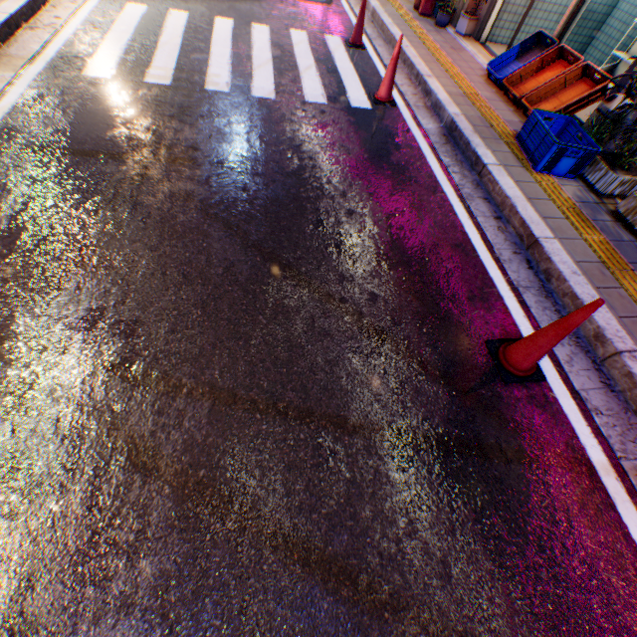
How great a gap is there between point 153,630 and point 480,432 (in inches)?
87.0

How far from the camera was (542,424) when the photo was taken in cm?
243

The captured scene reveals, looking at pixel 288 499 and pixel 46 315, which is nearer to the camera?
pixel 288 499

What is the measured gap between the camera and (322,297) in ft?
9.12

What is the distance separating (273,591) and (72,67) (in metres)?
6.31

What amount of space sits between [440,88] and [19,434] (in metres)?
6.98

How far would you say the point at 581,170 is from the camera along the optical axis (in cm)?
421

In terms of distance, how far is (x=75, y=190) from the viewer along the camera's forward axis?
119 inches

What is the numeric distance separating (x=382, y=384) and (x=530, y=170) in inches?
152

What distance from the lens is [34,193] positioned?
2924 millimetres

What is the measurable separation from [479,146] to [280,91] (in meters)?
3.07

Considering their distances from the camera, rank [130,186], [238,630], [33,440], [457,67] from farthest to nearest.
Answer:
1. [457,67]
2. [130,186]
3. [33,440]
4. [238,630]

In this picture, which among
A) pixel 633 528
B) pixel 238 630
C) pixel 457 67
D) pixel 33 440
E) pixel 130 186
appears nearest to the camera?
pixel 238 630

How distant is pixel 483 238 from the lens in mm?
3619

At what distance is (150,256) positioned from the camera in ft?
8.96

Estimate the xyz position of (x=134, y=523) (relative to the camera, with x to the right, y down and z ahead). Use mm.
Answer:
(-989, 1101, 1715)

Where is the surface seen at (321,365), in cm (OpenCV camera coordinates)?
(3, 36, 241)

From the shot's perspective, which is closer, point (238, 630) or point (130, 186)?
point (238, 630)

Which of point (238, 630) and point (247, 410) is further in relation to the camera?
point (247, 410)

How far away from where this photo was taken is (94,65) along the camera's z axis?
443 centimetres

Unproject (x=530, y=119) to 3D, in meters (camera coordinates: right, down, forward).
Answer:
(2.96, -2.78, 4.46)

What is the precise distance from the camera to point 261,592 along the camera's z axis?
5.38 ft

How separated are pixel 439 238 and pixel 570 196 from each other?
207cm
